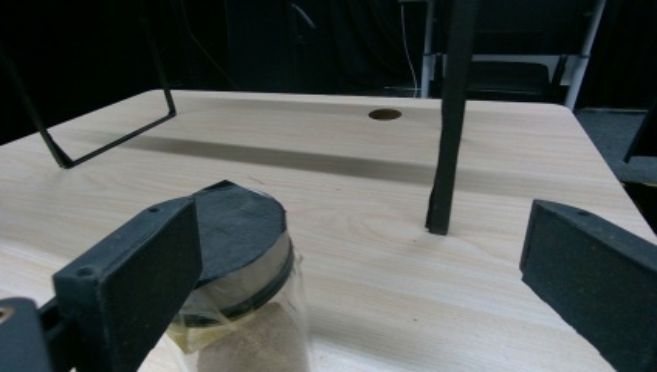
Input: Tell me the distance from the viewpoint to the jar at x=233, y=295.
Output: 10.6 cm or so.
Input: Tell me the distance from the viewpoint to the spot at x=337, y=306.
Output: 21.7 cm or so.
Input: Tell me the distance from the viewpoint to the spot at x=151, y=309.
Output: 6.7 cm or so.
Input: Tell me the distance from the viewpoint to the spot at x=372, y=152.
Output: 39.9 cm or so.
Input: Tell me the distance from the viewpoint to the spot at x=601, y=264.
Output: 6.9 cm or so.
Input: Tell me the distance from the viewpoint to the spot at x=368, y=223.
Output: 28.6 cm or so.
